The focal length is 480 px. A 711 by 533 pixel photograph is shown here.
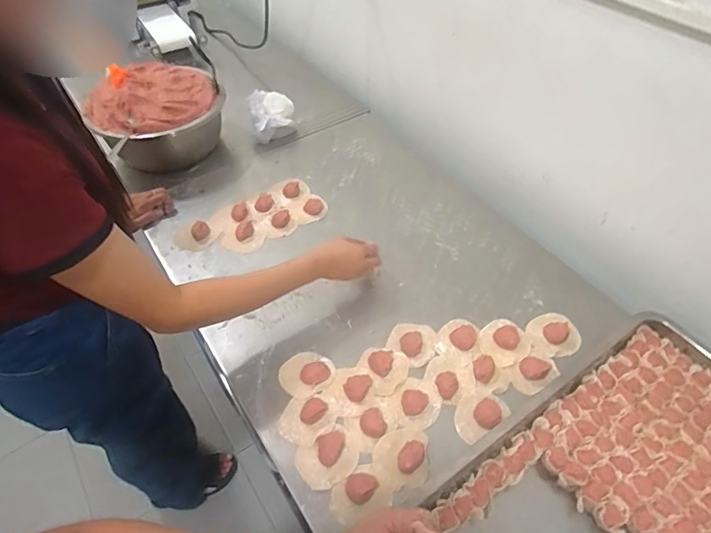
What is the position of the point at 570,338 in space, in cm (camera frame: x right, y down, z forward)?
(35.0, 11.7, 77.1)

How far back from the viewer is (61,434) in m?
1.696

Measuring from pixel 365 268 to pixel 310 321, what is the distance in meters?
0.134

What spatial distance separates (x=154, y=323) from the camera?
64.6 centimetres

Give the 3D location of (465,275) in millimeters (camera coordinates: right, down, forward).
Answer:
(201, 16, 870)

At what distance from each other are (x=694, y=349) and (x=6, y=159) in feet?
3.072

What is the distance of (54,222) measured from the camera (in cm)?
51.4

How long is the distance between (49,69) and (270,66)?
0.855 metres

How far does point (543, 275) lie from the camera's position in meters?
0.866

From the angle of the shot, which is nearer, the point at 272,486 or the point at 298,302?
the point at 298,302

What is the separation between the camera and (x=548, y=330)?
78.5cm

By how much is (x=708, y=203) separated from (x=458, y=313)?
409mm

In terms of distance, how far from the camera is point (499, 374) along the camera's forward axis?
0.733 meters

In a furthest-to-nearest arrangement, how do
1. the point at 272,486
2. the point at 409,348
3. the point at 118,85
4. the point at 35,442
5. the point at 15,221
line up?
the point at 35,442 → the point at 272,486 → the point at 118,85 → the point at 409,348 → the point at 15,221

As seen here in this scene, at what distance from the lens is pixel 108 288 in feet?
1.895

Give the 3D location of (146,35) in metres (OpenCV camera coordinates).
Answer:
(-0.670, -0.741, 1.540)

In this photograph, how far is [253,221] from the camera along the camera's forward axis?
97.4 centimetres

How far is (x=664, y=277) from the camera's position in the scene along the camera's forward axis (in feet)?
2.610

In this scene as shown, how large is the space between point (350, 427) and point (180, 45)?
1262 mm

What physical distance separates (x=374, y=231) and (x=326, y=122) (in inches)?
17.17

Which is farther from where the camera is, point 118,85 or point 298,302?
point 118,85

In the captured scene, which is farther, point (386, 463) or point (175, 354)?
point (175, 354)

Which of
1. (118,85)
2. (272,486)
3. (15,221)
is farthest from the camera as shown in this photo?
(272,486)
